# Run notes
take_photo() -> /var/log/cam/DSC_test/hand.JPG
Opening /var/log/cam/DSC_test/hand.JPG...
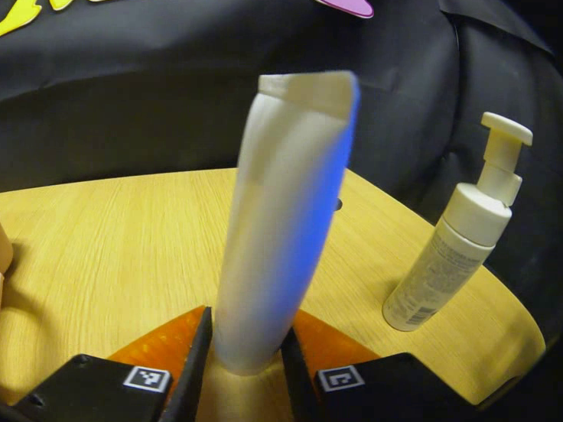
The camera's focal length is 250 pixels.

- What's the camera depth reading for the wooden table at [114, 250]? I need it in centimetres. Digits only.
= 18.2
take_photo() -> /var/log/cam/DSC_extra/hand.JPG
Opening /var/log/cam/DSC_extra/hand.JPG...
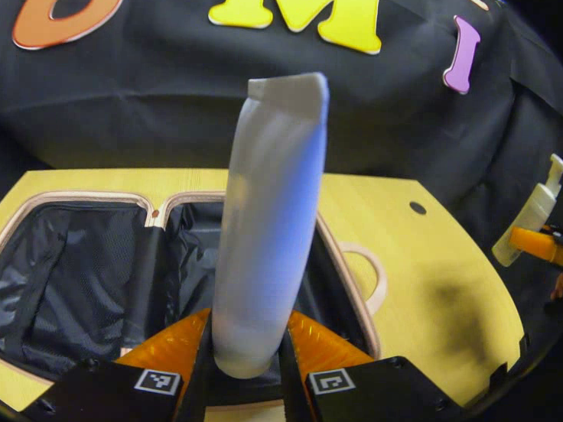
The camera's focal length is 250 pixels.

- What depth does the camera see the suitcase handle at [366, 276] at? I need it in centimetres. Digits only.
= 35.5
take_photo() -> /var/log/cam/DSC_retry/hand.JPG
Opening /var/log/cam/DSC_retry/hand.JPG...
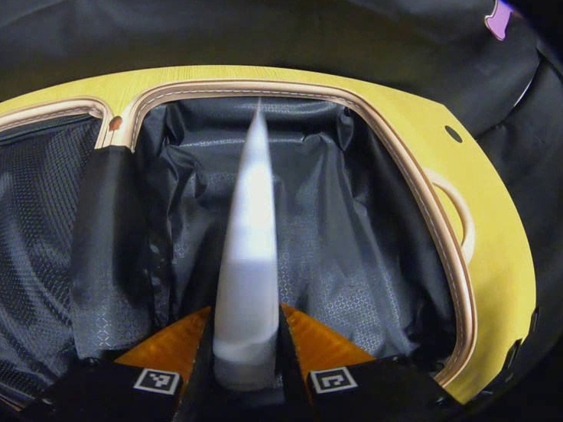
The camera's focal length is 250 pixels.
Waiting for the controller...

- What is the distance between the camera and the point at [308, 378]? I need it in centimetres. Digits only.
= 6.6
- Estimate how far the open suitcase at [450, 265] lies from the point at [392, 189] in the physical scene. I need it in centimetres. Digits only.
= 8.4
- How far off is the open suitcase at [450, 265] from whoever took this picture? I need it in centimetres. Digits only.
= 13.8
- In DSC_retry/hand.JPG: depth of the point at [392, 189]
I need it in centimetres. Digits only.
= 18.5
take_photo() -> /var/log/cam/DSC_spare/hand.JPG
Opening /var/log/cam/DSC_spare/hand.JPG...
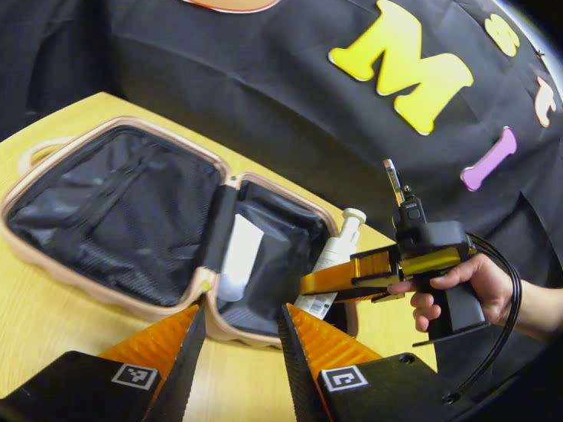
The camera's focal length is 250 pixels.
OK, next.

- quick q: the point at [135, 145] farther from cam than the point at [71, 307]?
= yes
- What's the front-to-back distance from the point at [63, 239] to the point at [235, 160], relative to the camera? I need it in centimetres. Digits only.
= 40.1
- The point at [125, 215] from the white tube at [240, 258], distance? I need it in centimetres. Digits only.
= 17.1
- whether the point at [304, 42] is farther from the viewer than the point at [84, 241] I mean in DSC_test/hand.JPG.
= yes
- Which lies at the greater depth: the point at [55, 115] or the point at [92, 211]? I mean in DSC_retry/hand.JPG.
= point at [55, 115]
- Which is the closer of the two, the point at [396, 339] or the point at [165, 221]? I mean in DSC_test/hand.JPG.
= point at [396, 339]
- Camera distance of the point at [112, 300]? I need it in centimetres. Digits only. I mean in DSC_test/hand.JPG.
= 13.7
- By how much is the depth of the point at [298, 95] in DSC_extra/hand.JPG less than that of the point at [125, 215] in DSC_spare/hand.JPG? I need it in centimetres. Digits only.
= 16.3
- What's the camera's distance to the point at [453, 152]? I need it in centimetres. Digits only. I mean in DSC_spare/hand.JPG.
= 57.3
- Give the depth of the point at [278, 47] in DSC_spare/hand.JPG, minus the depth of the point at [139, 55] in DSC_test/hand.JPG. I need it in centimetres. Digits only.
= 18.8
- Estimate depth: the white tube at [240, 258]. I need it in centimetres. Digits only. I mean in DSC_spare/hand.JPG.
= 33.5
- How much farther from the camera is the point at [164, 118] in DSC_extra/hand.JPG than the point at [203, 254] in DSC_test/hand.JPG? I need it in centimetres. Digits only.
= 18.4
